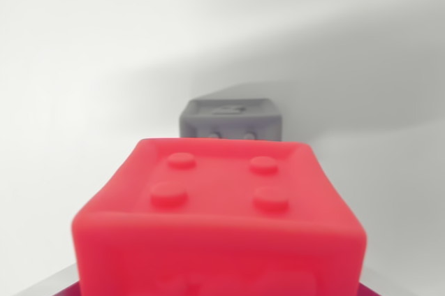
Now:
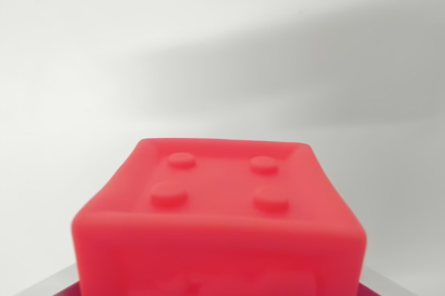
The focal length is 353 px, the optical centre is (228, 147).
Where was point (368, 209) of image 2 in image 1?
[434, 90]
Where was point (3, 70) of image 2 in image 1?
out of view
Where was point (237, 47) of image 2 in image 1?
out of view
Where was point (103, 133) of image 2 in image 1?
[137, 12]
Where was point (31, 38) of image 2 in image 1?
out of view
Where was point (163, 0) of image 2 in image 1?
out of view
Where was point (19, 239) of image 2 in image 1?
[47, 145]
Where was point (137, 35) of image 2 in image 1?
out of view
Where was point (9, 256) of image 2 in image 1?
[36, 165]
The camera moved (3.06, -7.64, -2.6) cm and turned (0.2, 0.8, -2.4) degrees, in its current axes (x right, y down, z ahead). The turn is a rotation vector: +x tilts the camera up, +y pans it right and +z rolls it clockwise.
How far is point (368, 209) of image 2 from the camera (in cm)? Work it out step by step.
Match in image 1: (434, 90)
Lens distortion: small
Corrected for the turn = (434, 90) rotated by (-0.2, -0.8, 2.4) degrees = (429, 100)
Shift in y = 100 - 209 = -109 px
Pixels from centre = 100 - 147 = -47 px
Depth = (focal length × move down - pixels from centre × move ahead) / shift = (353 × (-7.64) - (-47) × (-2.6)) / (-109) = (-2696.92 - 122.2) / (-109) = -2819.12 / (-109) = 25.9 cm
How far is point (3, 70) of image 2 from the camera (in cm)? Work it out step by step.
Match in image 1: out of view, so can't triangulate
Depth ≈ 23.5 cm
